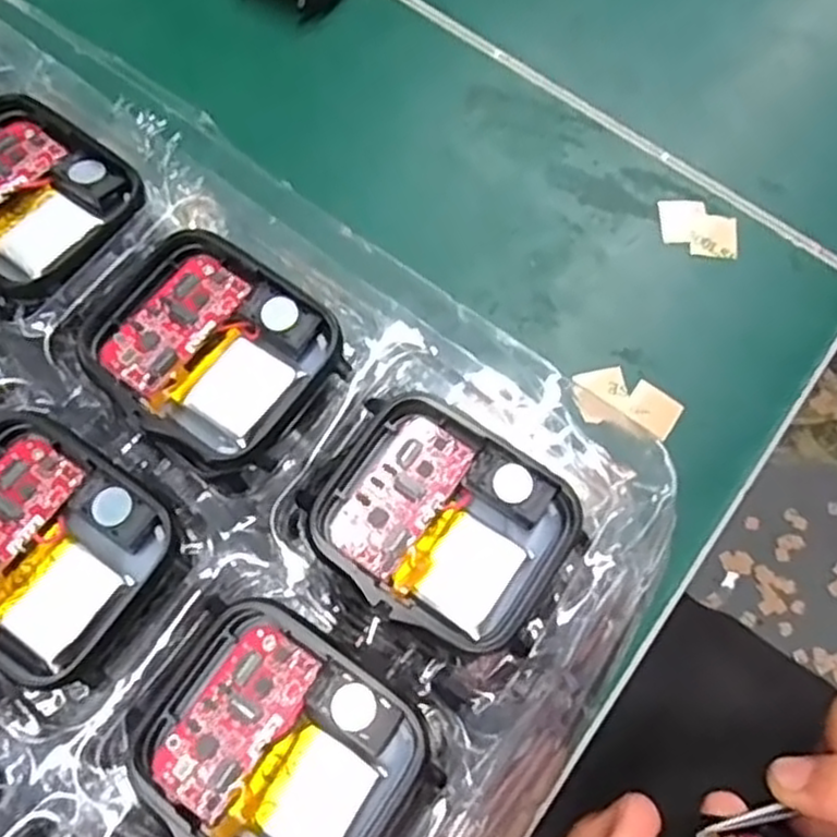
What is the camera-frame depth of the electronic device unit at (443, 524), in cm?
14.5
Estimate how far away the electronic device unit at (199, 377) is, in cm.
15.2
